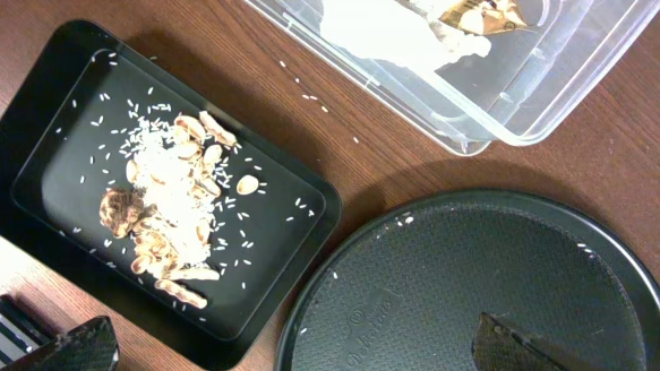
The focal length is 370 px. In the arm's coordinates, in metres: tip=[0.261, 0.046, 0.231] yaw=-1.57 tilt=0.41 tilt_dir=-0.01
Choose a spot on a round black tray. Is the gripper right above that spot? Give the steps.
Round black tray: at (472, 252)
Going straight down, the gripper lands at: (295, 230)
Offset right in the image ≈ 0.162 m
Offset up in the image ≈ -0.019 m
Image right, in the arm's axes = (cos(yaw), sin(yaw)) = (cos(-1.57), sin(-1.57)) = (0.001, -1.000)
Image up, in the arm's axes = (-sin(yaw), cos(yaw)) = (1.000, 0.001)
Move = offset right * image right + offset up * image up = 0.162 * (0.001, -1.000) + (-0.019) * (1.000, 0.001) = (-0.019, -0.162) m
Goal = tip + move = (0.261, 0.046) + (-0.019, -0.162) = (0.242, -0.116) m
Distance to move = sqrt((-0.019)^2 + (-0.162)^2) = 0.163 m
Lined up (within 0.02 m)? 0.163 >= 0.02, so no
